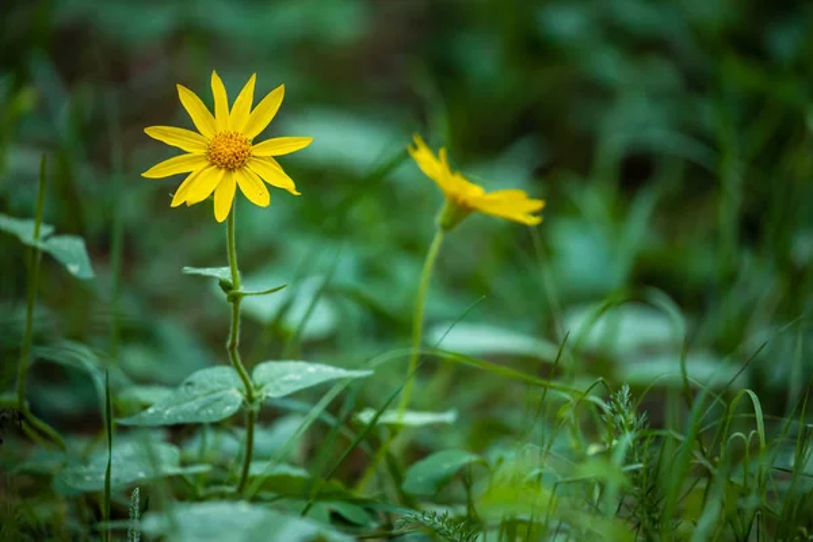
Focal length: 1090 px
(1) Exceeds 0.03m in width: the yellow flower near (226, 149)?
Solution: yes
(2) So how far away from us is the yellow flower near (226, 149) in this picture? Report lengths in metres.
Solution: 0.373
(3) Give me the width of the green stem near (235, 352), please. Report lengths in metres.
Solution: 0.003
